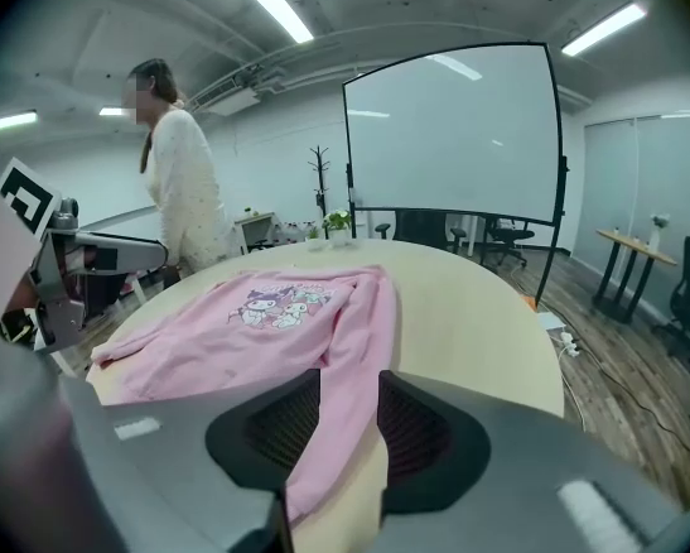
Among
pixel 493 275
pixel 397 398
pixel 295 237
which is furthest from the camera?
pixel 295 237

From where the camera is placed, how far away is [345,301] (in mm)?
313

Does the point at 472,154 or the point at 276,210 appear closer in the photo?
the point at 472,154

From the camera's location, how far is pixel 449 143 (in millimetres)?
767

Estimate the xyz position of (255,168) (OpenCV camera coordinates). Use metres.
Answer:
(-1.720, -2.059, 3.204)

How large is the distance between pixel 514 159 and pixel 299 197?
10.321 ft

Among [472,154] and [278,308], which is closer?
[278,308]

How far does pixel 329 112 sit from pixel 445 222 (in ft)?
8.80

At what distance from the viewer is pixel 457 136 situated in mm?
728

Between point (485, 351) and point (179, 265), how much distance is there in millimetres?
1024

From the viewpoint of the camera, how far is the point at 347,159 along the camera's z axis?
2.76 m

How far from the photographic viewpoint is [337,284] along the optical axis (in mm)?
409

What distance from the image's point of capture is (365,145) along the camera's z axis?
3.492 feet

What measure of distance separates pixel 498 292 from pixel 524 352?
0.599 feet

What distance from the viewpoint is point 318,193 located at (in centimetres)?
300.3

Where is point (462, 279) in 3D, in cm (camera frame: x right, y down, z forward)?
(27.9, 0.7, 41.0)

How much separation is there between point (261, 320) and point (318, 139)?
336.6cm

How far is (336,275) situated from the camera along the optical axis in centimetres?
44.8

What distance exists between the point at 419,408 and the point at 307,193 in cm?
347.8

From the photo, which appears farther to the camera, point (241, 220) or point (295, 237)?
point (295, 237)

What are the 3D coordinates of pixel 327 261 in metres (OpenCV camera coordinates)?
(-0.056, -0.046, 0.597)

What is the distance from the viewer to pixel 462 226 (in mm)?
2513

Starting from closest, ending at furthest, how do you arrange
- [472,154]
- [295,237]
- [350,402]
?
[350,402] < [472,154] < [295,237]
